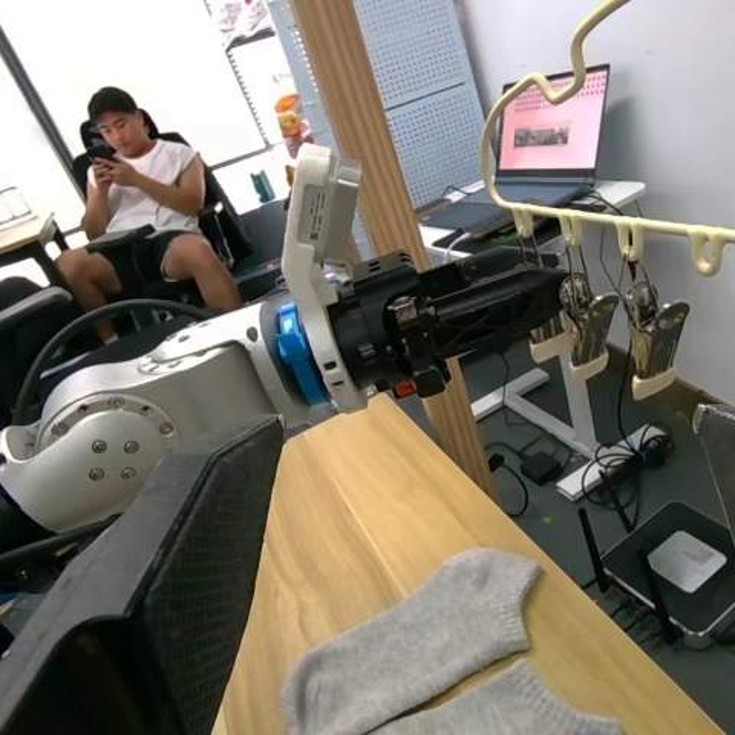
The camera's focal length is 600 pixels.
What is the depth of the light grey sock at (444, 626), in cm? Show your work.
Real size: about 18.3 cm
Edge pixels: (283, 712), (535, 578)
Apparent size = sqrt((535 - 283)^2 + (712 - 578)^2) = 285 px
Distance from the camera = focal length * real size / apparent size = 600 * 18.3 / 285 = 38.5 cm
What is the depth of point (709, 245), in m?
0.205
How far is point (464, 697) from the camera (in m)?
0.352
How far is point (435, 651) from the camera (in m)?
0.380
